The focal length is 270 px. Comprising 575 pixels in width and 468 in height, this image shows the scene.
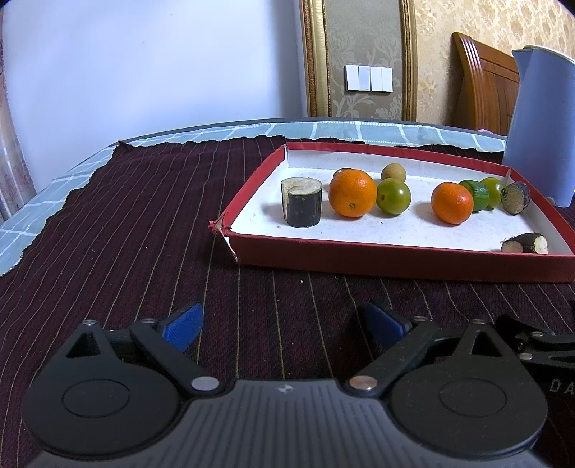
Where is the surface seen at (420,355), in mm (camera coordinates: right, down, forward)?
(43, 37, 72)

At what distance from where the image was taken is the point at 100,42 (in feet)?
1.98

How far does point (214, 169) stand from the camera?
0.36 meters

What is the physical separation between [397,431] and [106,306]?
20.5 centimetres

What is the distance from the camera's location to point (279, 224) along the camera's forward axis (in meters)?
0.24

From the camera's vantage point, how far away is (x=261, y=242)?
0.561 feet

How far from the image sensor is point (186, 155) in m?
0.43

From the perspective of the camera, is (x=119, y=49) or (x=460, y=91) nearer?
(x=119, y=49)

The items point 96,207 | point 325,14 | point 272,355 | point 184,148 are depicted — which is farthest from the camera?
point 325,14

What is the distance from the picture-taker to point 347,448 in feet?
0.13

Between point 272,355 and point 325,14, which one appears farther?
point 325,14

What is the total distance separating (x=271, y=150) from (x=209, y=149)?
123 millimetres

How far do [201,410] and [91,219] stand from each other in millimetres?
341

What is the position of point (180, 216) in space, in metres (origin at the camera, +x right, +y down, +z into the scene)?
(-0.109, -0.024, 0.269)

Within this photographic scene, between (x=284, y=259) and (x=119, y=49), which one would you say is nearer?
(x=284, y=259)

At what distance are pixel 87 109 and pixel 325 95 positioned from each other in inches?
35.08

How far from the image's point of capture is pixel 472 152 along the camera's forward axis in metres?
0.38

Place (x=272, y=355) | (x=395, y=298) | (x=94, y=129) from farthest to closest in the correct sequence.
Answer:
(x=94, y=129) > (x=395, y=298) > (x=272, y=355)

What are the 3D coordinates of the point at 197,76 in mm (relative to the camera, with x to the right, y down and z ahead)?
(-298, -555, 766)

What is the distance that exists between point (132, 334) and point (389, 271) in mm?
153

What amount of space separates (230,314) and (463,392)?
0.464ft

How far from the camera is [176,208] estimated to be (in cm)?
28.3

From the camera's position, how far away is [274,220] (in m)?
0.24
